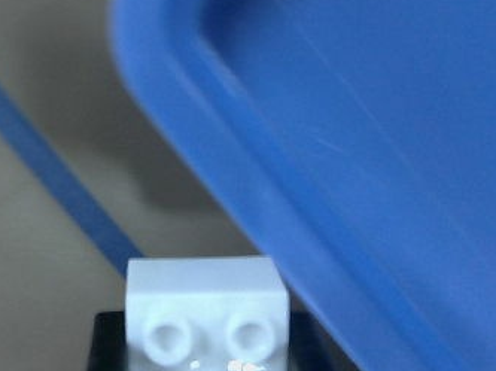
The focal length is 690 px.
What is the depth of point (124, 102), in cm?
22.1
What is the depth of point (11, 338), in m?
0.23
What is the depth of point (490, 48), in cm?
21.5
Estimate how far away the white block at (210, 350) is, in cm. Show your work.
Actual size ≈ 3.1 cm
Opposite edges: (128, 350), (286, 350)
Size in the image = 286 − 128 = 158 px
Distance = focal length × actual size ÷ size in the image = 690 × 3.1 ÷ 158 = 13.5 cm
